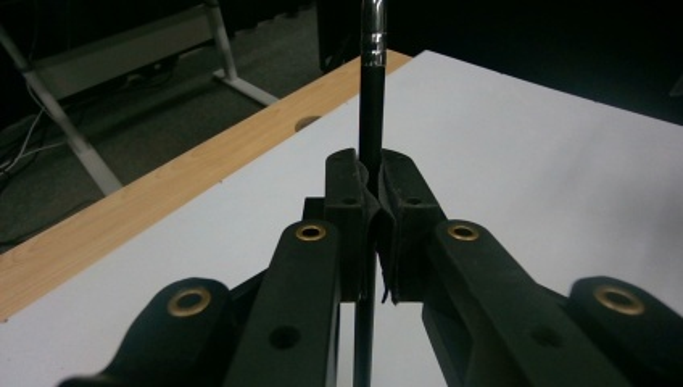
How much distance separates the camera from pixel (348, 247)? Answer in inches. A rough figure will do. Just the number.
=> 3
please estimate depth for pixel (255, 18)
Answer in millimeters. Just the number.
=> 2151
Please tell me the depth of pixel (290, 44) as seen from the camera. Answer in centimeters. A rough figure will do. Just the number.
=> 214
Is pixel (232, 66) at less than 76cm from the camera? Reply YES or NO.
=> NO.
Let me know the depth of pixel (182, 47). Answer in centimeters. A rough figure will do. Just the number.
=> 158
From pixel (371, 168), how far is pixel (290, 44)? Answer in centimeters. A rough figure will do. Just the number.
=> 225
